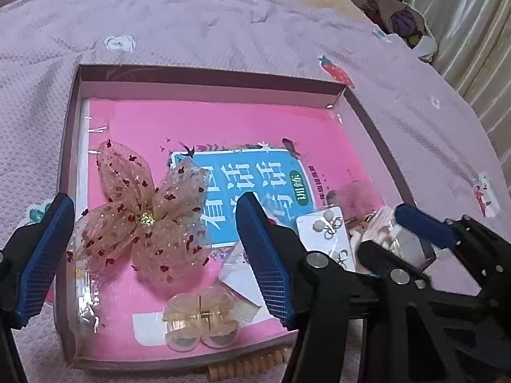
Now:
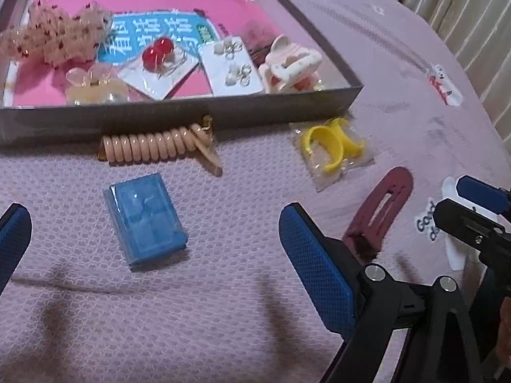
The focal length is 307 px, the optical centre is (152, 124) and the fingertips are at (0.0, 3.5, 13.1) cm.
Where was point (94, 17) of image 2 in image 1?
[187, 186]
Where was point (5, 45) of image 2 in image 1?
[83, 251]
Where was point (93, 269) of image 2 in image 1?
out of view
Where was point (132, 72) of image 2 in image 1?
[233, 268]
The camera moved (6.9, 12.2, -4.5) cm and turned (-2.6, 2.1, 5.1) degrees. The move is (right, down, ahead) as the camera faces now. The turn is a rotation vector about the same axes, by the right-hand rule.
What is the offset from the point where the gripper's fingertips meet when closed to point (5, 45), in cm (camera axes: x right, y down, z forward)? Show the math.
Match in image 1: (83, 251)
Lens distortion: too large to triangulate
Estimated depth: about 19.8 cm
Right of the camera: about -10.6 cm
Down from the camera: about -5.7 cm
Offset = (right, down, depth) - fingertips = (-10.6, -5.7, 19.8) - (0.0, 3.5, 13.1) = (-10.6, -9.2, 6.7) cm
Between the fingers? no
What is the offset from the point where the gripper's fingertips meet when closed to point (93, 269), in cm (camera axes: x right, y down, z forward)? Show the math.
Match in image 1: out of view, so can't triangulate
Estimated depth: about 14.3 cm
Right of the camera: about -3.0 cm
Down from the camera: about 7.5 cm
Offset = (right, down, depth) - fingertips = (-3.0, 7.5, 14.3) - (0.0, 3.5, 13.1) = (-3.0, 4.0, 1.2) cm
Between the fingers? no
